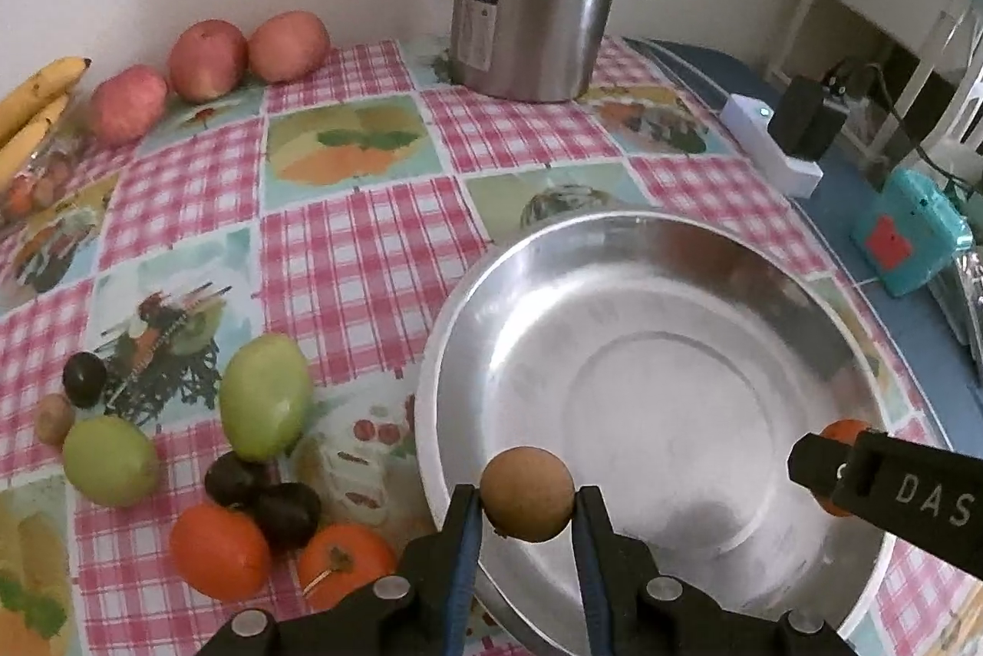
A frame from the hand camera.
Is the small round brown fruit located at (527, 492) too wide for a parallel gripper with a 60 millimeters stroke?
No
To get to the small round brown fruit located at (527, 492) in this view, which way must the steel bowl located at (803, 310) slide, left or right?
left
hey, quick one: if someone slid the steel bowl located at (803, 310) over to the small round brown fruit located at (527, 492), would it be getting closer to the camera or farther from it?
closer
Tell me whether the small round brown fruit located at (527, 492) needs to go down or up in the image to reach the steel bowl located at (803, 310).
up
